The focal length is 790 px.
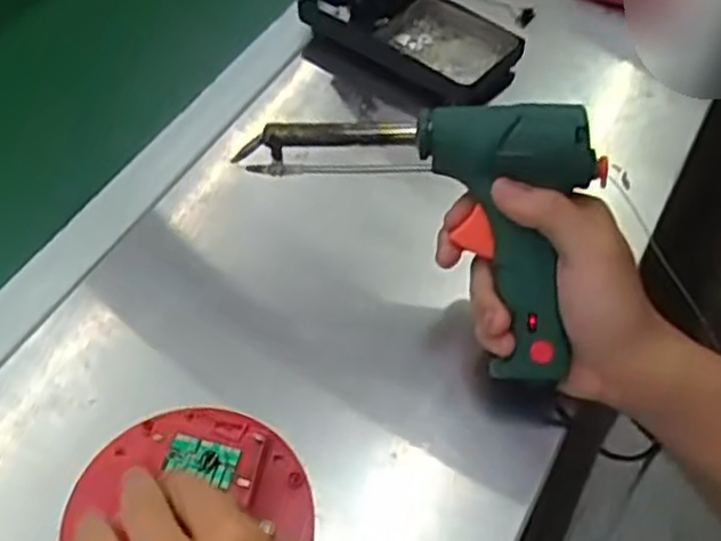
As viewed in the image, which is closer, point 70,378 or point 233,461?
point 233,461

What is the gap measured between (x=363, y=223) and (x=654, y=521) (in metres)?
0.285

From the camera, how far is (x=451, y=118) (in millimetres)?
418

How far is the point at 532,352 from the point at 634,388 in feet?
0.181

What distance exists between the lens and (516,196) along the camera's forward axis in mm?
397

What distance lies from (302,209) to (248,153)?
9.1 centimetres

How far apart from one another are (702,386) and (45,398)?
35.4cm

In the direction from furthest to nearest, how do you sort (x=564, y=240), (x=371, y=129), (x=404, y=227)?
(x=404, y=227) → (x=371, y=129) → (x=564, y=240)

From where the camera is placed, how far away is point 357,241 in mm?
542

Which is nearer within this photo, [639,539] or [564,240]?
[564,240]

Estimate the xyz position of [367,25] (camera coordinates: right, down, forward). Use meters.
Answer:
(0.006, -0.190, 0.615)

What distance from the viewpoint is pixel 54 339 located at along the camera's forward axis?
1.540 ft

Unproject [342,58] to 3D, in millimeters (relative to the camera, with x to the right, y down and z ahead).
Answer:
(-14, -169, 634)

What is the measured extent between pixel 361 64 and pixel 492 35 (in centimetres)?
10.3

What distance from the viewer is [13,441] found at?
42.7cm

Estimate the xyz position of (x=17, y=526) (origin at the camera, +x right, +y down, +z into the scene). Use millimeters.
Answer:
(-174, 129, 399)

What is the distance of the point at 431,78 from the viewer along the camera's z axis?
22.87 inches

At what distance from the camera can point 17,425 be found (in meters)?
0.434

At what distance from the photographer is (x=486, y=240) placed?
0.419 m

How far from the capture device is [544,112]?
41.0 cm

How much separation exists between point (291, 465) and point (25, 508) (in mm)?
138

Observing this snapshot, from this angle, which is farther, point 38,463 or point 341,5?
point 341,5

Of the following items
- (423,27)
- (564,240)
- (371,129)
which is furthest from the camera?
(423,27)
